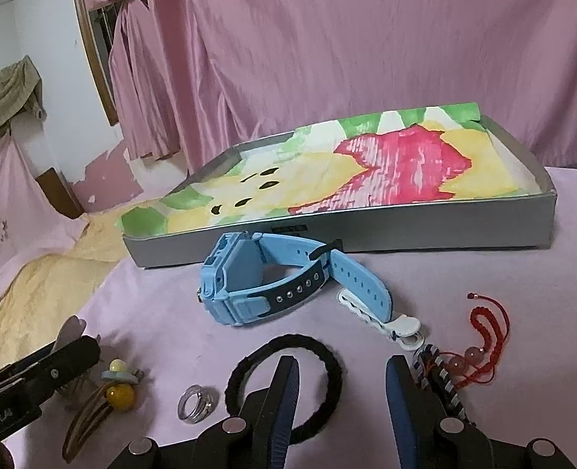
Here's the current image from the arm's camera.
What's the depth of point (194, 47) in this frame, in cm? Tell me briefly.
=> The estimated depth of point (194, 47) from the camera is 95.9 centimeters.
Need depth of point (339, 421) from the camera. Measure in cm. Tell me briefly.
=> From the lens, point (339, 421) is about 11.2 centimeters away.
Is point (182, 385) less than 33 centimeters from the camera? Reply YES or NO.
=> YES.
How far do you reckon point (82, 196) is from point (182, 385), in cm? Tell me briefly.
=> The direct distance between point (82, 196) and point (182, 385) works out to 254.5 centimeters.
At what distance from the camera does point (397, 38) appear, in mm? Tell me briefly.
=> The camera is separated from point (397, 38) by 782 millimeters.
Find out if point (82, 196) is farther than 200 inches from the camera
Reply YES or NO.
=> NO.
